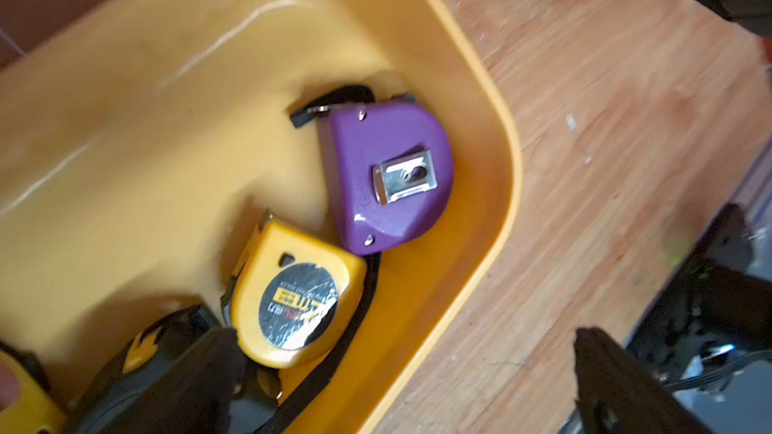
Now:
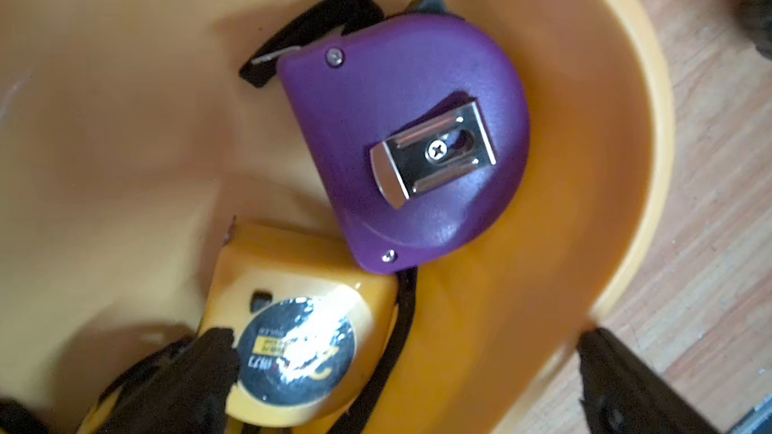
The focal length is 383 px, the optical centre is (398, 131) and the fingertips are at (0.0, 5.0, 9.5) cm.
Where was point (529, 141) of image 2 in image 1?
[453, 180]
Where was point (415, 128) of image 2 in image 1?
[398, 159]
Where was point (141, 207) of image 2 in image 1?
[192, 198]
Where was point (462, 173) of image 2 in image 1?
[418, 191]
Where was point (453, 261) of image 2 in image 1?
[401, 255]
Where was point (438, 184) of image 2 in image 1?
[405, 196]
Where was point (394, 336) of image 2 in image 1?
[361, 304]
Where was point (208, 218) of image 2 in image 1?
[237, 212]
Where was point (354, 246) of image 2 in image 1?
[349, 232]
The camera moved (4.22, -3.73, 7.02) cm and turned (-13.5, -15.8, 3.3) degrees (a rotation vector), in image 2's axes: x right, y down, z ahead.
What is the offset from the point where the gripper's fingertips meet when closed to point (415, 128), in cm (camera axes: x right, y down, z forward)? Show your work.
In image 1: (398, 159)
Lens distortion: small
With the camera's turn undone = (398, 159) rotated by (13.5, 15.8, -3.3) degrees = (506, 64)
Parallax in x = 506 - 415 = 91 px
Pixels from centre = 506 - 398 = 108 px
Depth = (focal length · move right - pixels from centre · move ahead) / parallax = (383 · 4.22 - 108 · 7.02) / 91 = (1616.26 - 758.16) / 91 = 858.1 / 91 = 9.4 cm
Right of the camera = (x - centre x) · depth / focal length = (415 - 398) · 9.4 / 383 = 0.4 cm
Down from the camera = (y - centre y) · depth / focal length = (128 - 131) · 9.4 / 383 = -0.1 cm
Offset = (right, down, depth) - fingertips = (0.4, -0.1, 9.4) - (0.0, 5.0, 9.5) = (0.4, -5.1, -0.1) cm
Between the fingers? no
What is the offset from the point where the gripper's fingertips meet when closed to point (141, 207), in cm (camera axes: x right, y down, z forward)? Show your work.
In image 1: (192, 198)
Lens distortion: small
With the camera's turn undone = (192, 198) rotated by (13.5, 15.8, -3.3) degrees = (317, 112)
Parallax in x = 317 - 141 = 176 px
Pixels from centre = 317 - 398 = -81 px
Depth = (focal length · move right - pixels from centre · move ahead) / parallax = (383 · 4.22 - (-81) · 7.02) / 176 = (1616.26 - (-568.62)) / 176 = 2184.88 / 176 = 12.4 cm
Right of the camera ≈ -8.4 cm
Down from the camera ≈ 2.3 cm
Offset = (right, down, depth) - fingertips = (-8.4, 2.3, 12.4) - (0.0, 5.0, 9.5) = (-8.4, -2.7, 2.9) cm
Between the fingers? no
